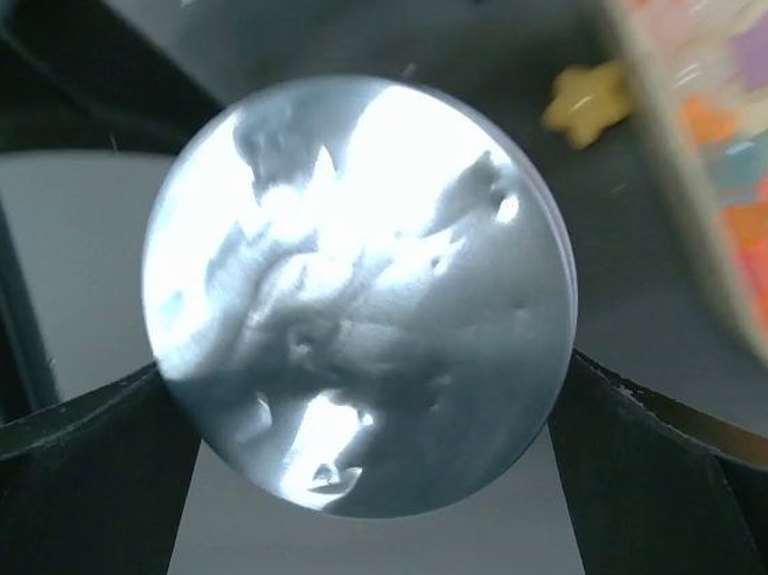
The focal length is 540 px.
Q1. need width of the silver lid
Answer in millimeters.
A1. About 80 millimetres

Q2. what is distance of the silver lid to the camera
Answer in millimeters.
A2. About 94 millimetres

